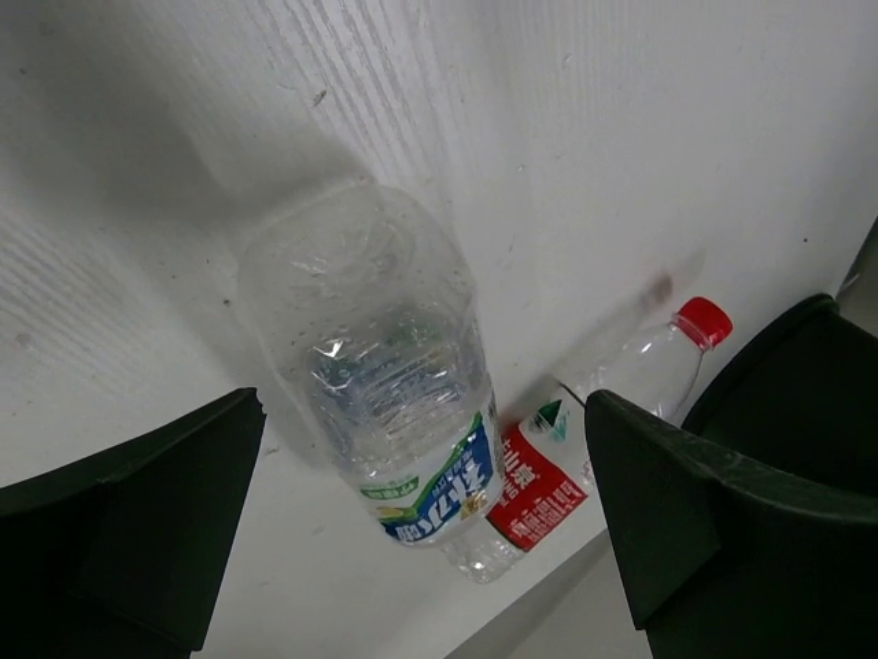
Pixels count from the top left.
> Does the hand's line of travel pass the bottle at pixel (x=383, y=397) at a distance of 0.05 metres or less? Reply YES or NO.
YES
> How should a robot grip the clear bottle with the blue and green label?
Gently around its sides, without crushing it
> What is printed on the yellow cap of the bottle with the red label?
The cap on that bottle is red, not yellow.
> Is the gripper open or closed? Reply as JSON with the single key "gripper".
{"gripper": "open"}
